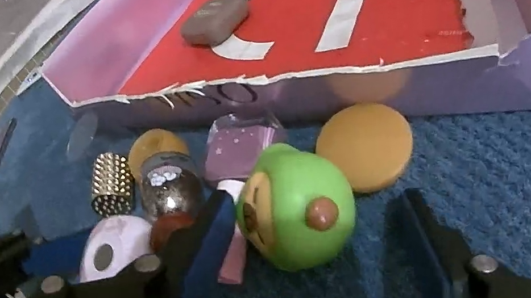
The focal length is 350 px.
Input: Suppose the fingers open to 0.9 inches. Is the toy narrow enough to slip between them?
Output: Nope
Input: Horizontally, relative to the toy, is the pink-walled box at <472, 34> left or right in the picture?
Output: Right
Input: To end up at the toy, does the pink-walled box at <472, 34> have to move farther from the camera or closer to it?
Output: Closer
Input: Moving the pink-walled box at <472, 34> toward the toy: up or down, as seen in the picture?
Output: Down
